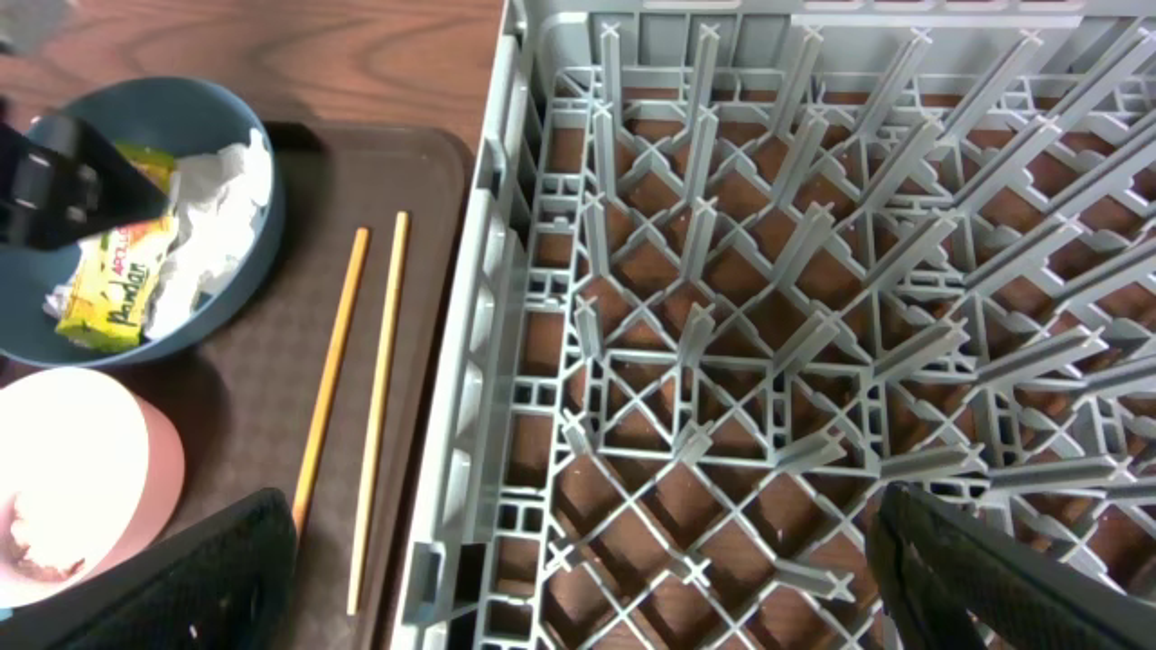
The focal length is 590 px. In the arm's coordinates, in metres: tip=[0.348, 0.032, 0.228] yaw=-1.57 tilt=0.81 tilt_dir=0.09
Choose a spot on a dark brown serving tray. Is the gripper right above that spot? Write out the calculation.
Dark brown serving tray: at (235, 389)
Where the gripper would land: (613, 549)
Offset right in the image ~ -0.231 m
Offset up in the image ~ 0.088 m
Image right, in the arm's axes = (cos(yaw), sin(yaw)) = (cos(-1.57), sin(-1.57)) = (0.001, -1.000)
Image up, in the arm's axes = (-sin(yaw), cos(yaw)) = (1.000, 0.001)
Move = offset right * image right + offset up * image up = -0.231 * (0.001, -1.000) + 0.088 * (1.000, 0.001) = (0.088, 0.231) m
Target = tip + move = (0.348, 0.032) + (0.088, 0.231) = (0.436, 0.263) m
Length of the move = sqrt(0.088**2 + 0.231**2) = 0.247 m
Lined up (within 0.02 m)? 0.247 >= 0.02, so no
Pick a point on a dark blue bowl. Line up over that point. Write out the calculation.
Dark blue bowl: at (183, 116)
Where the gripper would land: (613, 549)
Offset right in the image ~ -0.286 m
Offset up in the image ~ 0.268 m
Image right, in the arm's axes = (cos(yaw), sin(yaw)) = (cos(-1.57), sin(-1.57)) = (0.001, -1.000)
Image up, in the arm's axes = (-sin(yaw), cos(yaw)) = (1.000, 0.001)
Move = offset right * image right + offset up * image up = -0.286 * (0.001, -1.000) + 0.268 * (1.000, 0.001) = (0.268, 0.286) m
Target = tip + move = (0.348, 0.032) + (0.268, 0.286) = (0.616, 0.318) m
Length of the move = sqrt(0.268**2 + 0.286**2) = 0.392 m
Lined up to begin with (within 0.02 m)? 0.392 >= 0.02, so no
